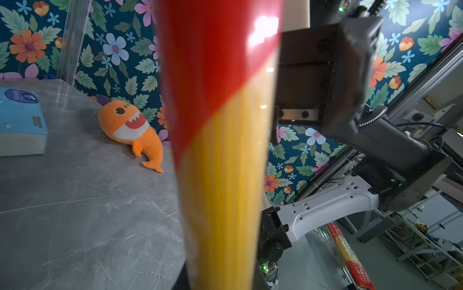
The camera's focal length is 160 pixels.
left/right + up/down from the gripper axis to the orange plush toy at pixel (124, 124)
25.6 cm left, 5.6 cm down

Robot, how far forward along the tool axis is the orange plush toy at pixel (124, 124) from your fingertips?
~35.5 cm

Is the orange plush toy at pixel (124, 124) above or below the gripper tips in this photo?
above

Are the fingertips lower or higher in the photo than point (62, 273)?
higher

